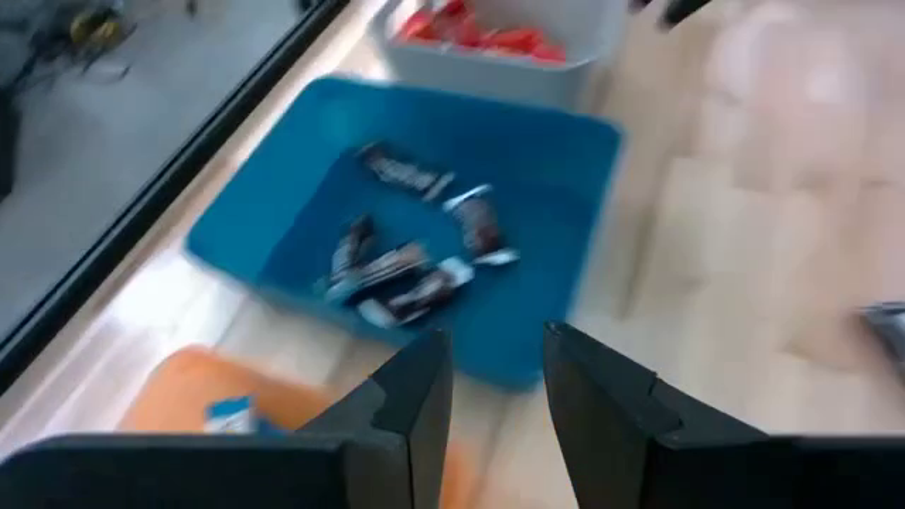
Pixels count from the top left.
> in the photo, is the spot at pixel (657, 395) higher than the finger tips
No.
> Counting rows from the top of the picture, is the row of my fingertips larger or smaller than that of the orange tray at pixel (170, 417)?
The row number is smaller for the fingertips.
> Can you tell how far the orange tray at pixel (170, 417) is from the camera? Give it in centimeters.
The orange tray at pixel (170, 417) is at a depth of 26.3cm.
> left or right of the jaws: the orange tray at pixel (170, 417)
Relative to the gripper, the orange tray at pixel (170, 417) is on the left.
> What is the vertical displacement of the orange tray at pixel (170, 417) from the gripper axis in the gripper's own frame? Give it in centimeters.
In the wrist camera image, the vertical offset of the orange tray at pixel (170, 417) from the gripper's pointing line is 12.1cm down.
